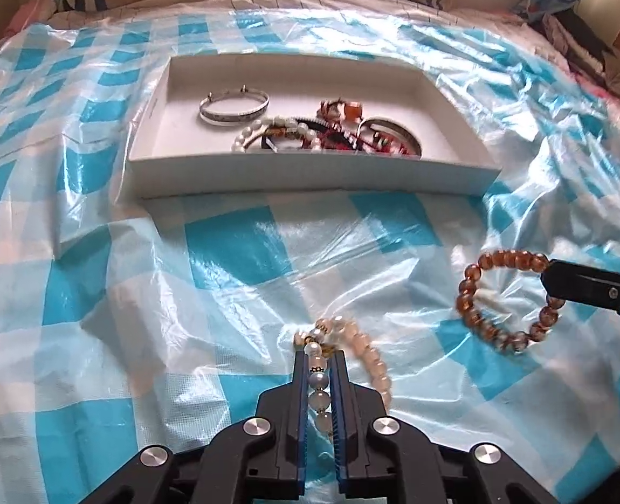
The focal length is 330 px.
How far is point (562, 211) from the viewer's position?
0.819 feet

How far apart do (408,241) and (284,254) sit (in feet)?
0.27

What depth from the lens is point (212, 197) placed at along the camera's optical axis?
0.710 feet

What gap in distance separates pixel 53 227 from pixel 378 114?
0.31m

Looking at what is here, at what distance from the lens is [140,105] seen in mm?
274

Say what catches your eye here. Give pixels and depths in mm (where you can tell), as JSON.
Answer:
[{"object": "silver bangle", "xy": [234, 109]}, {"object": "white tray", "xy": [311, 178], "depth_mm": 226}, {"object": "blue-and-white checked plastic sheet", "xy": [47, 294], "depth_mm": 156}, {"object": "pearl bracelet", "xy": [359, 353]}]

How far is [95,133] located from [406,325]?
11.99 inches

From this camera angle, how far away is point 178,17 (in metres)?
0.54

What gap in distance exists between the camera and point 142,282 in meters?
0.15

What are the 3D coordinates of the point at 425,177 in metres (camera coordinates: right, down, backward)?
(0.088, -0.058, -0.242)

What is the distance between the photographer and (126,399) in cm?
12.0

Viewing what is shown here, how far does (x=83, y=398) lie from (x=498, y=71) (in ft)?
2.47

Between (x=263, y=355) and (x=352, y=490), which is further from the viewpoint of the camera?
(x=263, y=355)

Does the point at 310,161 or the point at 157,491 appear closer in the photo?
the point at 157,491

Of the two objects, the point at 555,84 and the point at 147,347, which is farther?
the point at 555,84

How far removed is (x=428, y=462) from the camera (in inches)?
2.41

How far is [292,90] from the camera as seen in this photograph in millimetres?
319

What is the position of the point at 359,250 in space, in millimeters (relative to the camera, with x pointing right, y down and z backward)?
(31, -1, -203)
